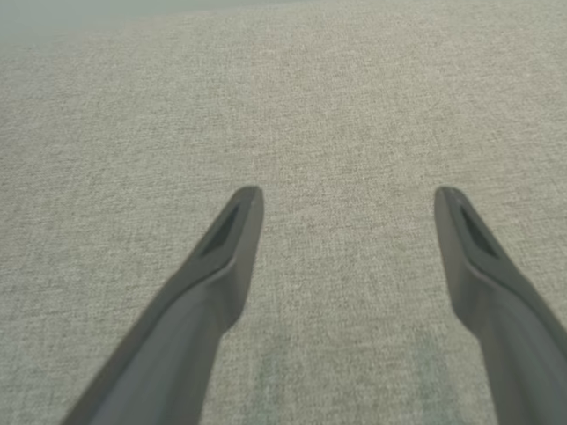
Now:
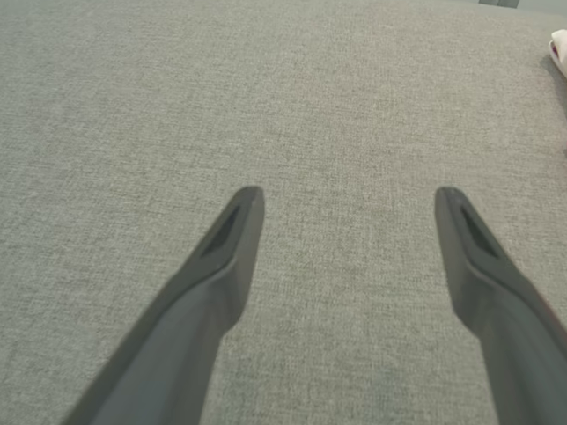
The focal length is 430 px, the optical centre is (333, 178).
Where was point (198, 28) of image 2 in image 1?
[39, 107]
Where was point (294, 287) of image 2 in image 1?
out of view
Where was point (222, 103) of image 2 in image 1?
[59, 209]
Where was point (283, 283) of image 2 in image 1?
out of view
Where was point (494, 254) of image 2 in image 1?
on the gripper
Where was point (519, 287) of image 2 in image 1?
on the gripper
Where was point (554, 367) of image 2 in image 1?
on the gripper
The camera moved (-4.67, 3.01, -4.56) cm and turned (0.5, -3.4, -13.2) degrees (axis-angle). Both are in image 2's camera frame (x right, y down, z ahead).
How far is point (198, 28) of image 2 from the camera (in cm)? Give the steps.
Match in image 1: (39, 107)
Lens distortion: small
Corrected for the turn = (39, 107) rotated by (-0.5, 3.4, 13.2) degrees = (98, 53)
Disparity in x = 98 - 198 = -100 px
Pixels from centre = 98 - 333 = -235 px
Depth = (focal length * move right - pixels from centre * move ahead) / disparity = (430 * (-4.67) - (-235) * (-4.56)) / (-100) = (-2008.1 - 1071.6) / (-100) = -3079.7 / (-100) = 30.8 cm
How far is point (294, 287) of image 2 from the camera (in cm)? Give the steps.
Match in image 1: out of view, so can't triangulate
Estimated depth: about 16.4 cm
